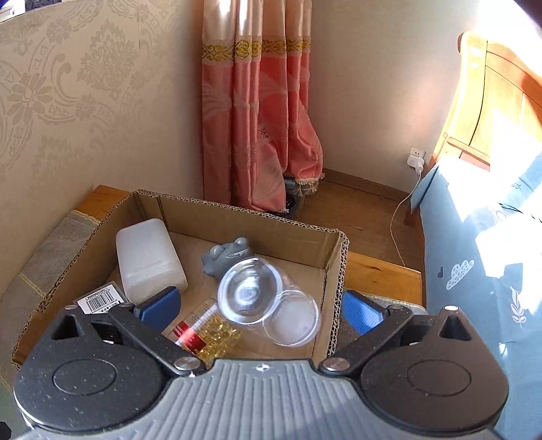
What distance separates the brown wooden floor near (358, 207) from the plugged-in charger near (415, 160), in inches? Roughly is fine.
about 15 inches
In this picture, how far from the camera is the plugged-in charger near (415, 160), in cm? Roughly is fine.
about 106 centimeters
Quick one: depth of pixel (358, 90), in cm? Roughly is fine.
about 96 centimeters
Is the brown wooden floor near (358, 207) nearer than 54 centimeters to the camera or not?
no
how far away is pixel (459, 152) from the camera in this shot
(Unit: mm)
about 797 millimeters
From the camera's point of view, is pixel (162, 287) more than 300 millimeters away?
no
